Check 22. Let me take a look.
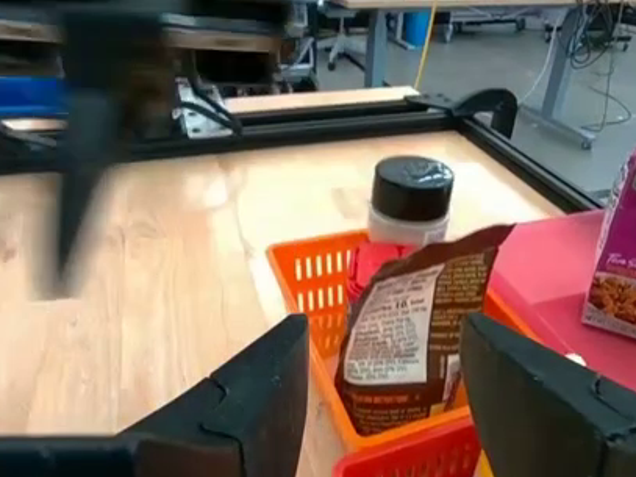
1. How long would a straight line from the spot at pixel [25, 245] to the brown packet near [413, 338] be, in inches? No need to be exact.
13 inches.
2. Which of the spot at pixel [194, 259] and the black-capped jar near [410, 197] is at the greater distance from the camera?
The spot at pixel [194, 259].
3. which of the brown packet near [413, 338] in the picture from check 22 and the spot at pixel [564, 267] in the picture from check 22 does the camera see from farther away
The spot at pixel [564, 267] in the picture from check 22.
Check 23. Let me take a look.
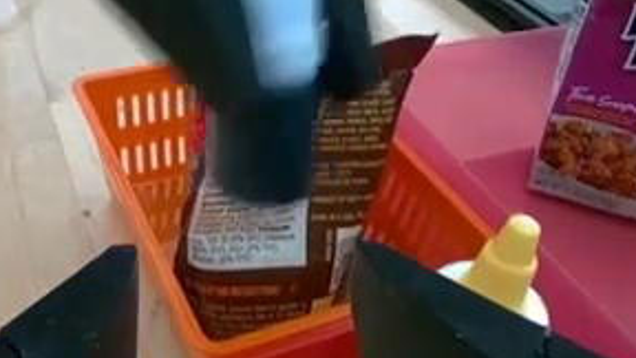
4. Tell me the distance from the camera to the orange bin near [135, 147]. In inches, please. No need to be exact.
13 inches.
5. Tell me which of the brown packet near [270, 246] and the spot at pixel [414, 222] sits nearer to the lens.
The brown packet near [270, 246].
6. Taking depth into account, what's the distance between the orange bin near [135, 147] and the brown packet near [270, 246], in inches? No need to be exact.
5 inches.
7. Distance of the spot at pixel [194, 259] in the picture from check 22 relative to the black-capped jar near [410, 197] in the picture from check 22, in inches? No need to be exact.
8 inches.
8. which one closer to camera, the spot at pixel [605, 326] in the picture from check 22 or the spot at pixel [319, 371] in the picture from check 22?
The spot at pixel [319, 371] in the picture from check 22.
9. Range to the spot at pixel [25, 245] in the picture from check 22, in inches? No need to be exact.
16 inches.
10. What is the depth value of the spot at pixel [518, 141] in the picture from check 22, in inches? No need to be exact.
110 inches.
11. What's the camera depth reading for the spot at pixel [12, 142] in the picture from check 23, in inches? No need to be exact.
13 inches.
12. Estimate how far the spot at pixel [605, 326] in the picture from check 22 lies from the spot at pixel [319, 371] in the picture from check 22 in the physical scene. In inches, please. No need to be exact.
8 inches.
